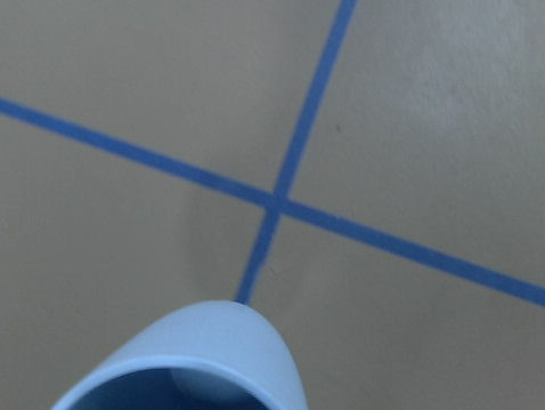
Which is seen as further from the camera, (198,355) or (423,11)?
(423,11)

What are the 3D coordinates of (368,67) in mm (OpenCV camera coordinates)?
(58, -83, 315)

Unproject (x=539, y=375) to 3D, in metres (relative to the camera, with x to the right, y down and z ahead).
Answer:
(0.146, 0.093, 0.294)

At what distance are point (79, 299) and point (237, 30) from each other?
0.190 meters

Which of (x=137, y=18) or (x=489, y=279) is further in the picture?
(x=137, y=18)

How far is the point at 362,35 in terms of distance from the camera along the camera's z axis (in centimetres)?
31.7

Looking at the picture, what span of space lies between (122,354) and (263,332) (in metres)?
0.050

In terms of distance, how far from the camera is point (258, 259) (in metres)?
0.310

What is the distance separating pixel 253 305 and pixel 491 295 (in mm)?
134

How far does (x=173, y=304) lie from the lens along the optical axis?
0.312 meters

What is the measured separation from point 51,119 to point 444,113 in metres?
0.240

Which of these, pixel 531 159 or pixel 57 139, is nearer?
pixel 531 159

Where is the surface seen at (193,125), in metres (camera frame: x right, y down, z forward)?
(-0.049, -0.049, 0.319)

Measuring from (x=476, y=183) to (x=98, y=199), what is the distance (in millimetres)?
224

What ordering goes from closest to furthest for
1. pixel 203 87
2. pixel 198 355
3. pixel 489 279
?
1. pixel 198 355
2. pixel 489 279
3. pixel 203 87

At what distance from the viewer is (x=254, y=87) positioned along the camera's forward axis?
1.046 feet

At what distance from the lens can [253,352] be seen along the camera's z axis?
6.07 inches

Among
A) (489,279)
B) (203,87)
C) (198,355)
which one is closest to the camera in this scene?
(198,355)

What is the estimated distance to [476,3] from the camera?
1.029 ft

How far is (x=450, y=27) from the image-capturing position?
313 mm

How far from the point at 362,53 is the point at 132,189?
0.162m

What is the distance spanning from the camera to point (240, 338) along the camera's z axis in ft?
0.518

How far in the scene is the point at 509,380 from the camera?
295 millimetres
